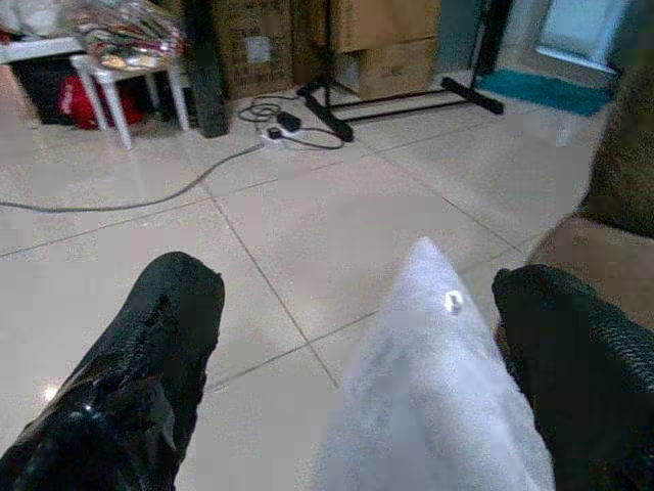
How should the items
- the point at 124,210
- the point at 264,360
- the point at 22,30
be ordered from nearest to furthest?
the point at 264,360 < the point at 124,210 < the point at 22,30

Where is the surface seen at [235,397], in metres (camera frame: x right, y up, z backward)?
(-0.156, -0.261, -0.702)

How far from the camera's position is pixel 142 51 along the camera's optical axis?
1.214m

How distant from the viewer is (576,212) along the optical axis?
46.8cm

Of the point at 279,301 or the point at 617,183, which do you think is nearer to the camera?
the point at 617,183

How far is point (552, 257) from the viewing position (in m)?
0.418

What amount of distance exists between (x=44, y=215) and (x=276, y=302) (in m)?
0.699

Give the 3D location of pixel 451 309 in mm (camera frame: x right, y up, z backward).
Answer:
(104, -57, -354)

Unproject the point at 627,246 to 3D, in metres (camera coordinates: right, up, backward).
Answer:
(0.274, -0.003, -0.381)

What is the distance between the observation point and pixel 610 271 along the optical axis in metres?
0.363

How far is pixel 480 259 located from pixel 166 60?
1.050 m

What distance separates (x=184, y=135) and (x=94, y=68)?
1.056 feet

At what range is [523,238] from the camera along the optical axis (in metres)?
1.004

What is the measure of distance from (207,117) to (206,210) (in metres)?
0.451

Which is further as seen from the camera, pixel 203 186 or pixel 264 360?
pixel 203 186

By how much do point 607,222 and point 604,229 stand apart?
1.6cm

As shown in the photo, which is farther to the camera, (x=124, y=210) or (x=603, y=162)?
(x=124, y=210)

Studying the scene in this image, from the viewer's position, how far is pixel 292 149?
135.7 cm

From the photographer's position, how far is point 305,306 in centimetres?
85.5

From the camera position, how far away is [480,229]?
103.2 centimetres

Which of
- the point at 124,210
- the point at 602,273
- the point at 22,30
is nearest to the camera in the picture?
the point at 602,273

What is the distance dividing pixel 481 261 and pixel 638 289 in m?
0.617

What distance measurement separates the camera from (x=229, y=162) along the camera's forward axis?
1.294m
